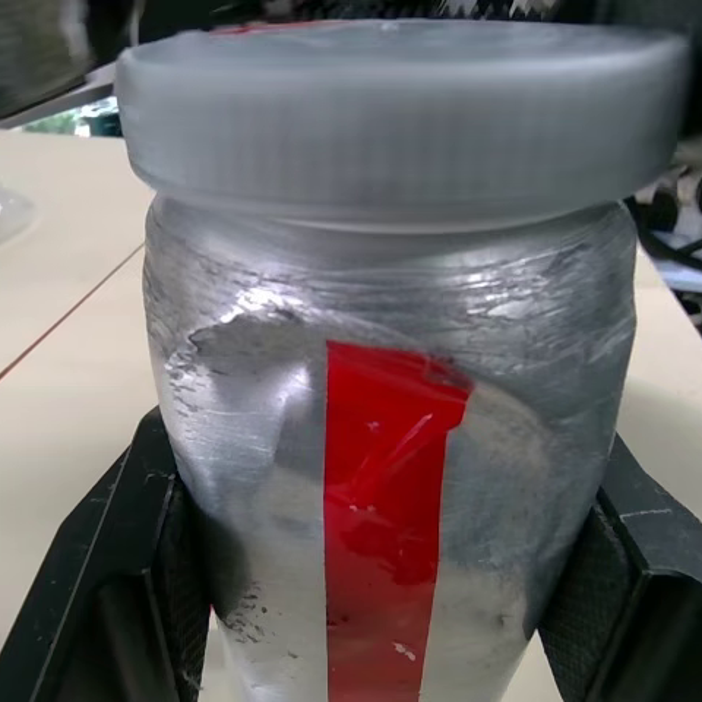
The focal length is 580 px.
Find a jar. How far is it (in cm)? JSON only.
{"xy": [391, 467], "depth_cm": 5.5}
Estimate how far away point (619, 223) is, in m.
0.057
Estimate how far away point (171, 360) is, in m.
0.060
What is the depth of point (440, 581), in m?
0.060
